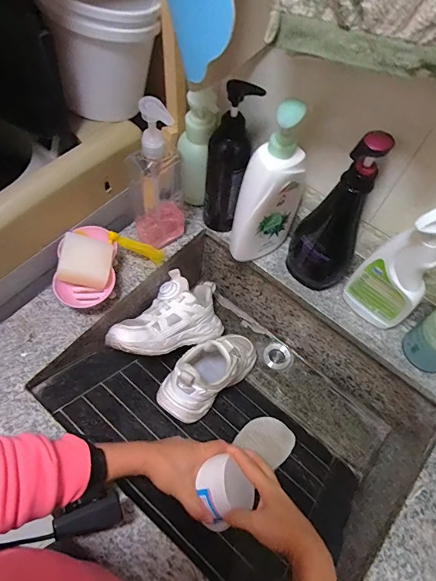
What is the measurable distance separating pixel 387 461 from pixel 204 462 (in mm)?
375

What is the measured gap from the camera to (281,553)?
0.368 metres

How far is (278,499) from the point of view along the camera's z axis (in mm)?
409

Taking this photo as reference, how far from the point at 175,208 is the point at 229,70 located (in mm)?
232

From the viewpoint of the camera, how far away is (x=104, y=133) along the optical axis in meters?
0.591

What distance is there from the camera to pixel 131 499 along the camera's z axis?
473mm

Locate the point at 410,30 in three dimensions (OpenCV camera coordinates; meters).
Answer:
(0.159, -0.215, 0.322)

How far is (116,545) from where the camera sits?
44.5 cm

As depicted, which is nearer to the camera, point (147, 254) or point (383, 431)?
point (147, 254)

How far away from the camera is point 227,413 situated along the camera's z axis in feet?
2.240

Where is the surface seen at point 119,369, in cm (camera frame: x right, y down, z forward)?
(-17.7, 14.3, 65.8)

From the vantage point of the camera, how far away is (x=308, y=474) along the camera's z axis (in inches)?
25.69

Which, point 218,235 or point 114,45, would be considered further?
point 218,235

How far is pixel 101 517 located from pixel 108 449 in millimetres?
70

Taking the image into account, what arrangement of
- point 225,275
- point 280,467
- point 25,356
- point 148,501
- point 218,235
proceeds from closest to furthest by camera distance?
1. point 148,501
2. point 25,356
3. point 280,467
4. point 218,235
5. point 225,275

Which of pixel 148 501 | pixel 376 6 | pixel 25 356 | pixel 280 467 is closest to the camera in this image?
pixel 376 6

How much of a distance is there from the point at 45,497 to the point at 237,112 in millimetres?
521

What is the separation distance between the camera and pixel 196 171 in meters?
0.671

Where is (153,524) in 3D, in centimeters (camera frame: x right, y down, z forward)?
(-8.2, 30.0, 46.1)

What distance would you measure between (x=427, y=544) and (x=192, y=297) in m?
0.501

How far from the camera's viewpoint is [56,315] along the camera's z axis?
0.600 m

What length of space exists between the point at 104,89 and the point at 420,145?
44.4 centimetres

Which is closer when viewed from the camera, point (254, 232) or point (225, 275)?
point (254, 232)
